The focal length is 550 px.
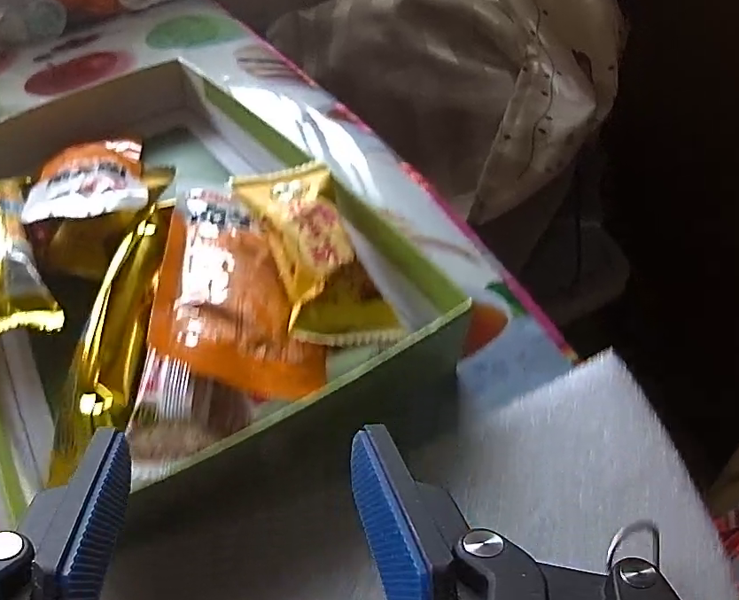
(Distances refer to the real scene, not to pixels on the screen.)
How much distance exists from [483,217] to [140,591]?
1.676 ft

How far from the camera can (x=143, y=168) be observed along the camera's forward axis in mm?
242

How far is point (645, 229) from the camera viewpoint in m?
0.785

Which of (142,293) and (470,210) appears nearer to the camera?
(142,293)

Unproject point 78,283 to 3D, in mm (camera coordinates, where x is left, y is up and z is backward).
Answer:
(122, 7, -206)

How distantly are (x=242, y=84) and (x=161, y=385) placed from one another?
10.00 inches

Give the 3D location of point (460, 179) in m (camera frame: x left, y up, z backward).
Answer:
(-0.104, 0.131, -0.593)

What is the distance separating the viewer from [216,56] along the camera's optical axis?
0.370 m

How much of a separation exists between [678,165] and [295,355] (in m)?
0.759

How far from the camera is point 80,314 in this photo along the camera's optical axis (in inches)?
7.70

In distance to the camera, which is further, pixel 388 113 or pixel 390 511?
pixel 388 113

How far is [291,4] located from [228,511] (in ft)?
2.287

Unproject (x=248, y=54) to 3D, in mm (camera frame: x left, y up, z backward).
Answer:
(83, 184, -372)

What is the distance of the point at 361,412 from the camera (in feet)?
0.525

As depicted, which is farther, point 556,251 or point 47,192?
point 556,251

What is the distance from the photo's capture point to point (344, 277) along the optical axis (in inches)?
6.69

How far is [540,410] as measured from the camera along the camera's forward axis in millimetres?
172

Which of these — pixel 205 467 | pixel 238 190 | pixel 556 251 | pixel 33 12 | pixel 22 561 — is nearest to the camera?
pixel 22 561

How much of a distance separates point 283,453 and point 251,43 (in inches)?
13.86

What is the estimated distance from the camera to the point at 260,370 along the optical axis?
0.150m

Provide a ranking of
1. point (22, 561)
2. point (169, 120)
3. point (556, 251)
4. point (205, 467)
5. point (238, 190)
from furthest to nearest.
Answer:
point (556, 251)
point (169, 120)
point (238, 190)
point (205, 467)
point (22, 561)

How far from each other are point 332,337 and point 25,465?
109 millimetres

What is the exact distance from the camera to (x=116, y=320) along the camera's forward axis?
0.555 ft
